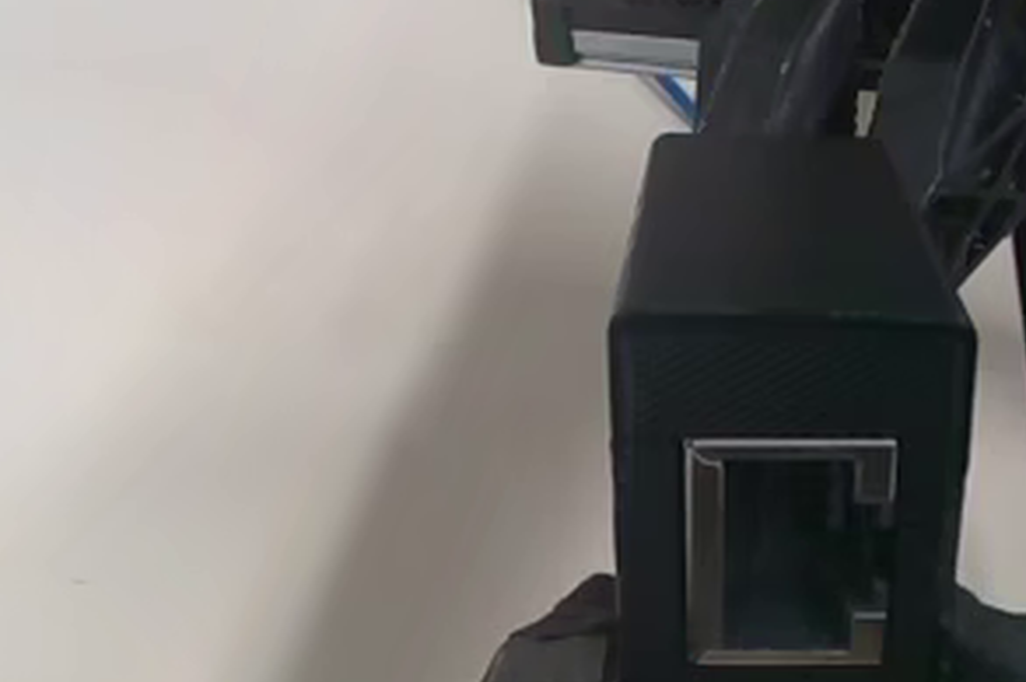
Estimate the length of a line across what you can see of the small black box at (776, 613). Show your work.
Physical span ≈ 1.8 cm
Opposite edges: (625, 613), (940, 613)
Apparent span = 940 - 625 = 315 px
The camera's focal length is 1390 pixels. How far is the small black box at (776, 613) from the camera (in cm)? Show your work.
Depth = focal length · physical span / apparent span = 1390 · 1.8 / 315 = 7.9 cm
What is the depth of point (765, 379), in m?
0.08
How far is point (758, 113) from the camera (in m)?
0.14
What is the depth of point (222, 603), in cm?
22.7
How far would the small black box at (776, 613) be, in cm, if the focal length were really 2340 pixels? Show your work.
Depth = focal length · physical span / apparent span = 2340 · 1.8 / 315 = 13.4 cm
